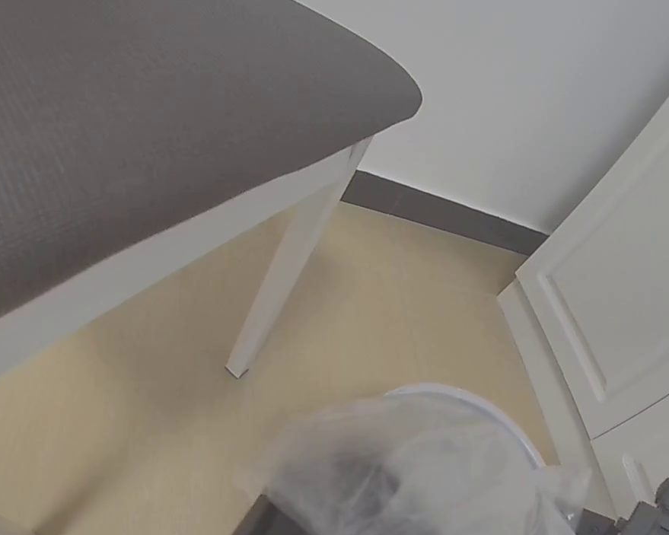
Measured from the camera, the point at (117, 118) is 3.6in away.
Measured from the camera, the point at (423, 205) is 37.3in away.
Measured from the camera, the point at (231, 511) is 16.2in away.
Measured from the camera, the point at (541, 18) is 24.3in away.
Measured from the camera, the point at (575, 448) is 24.6in away.
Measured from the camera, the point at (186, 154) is 4.0in away.
